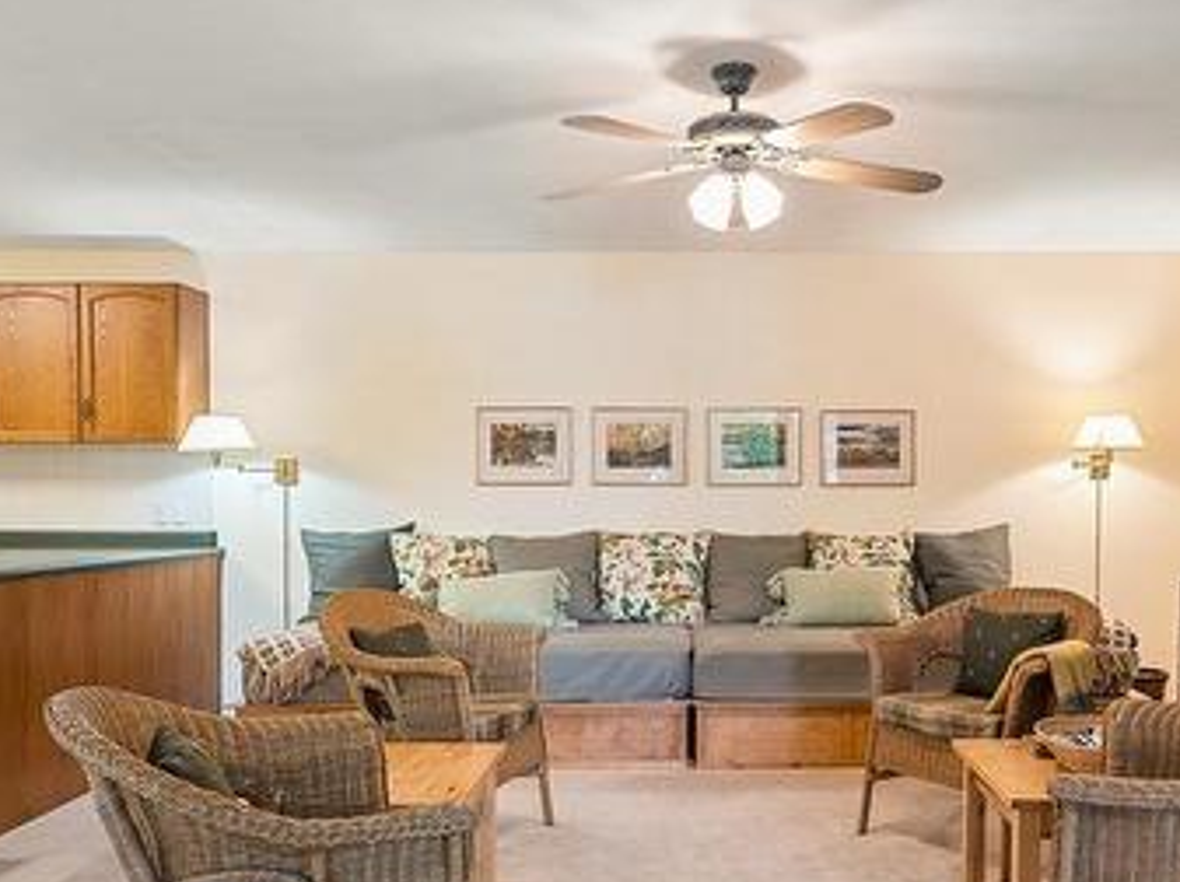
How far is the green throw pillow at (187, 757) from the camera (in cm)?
192.2
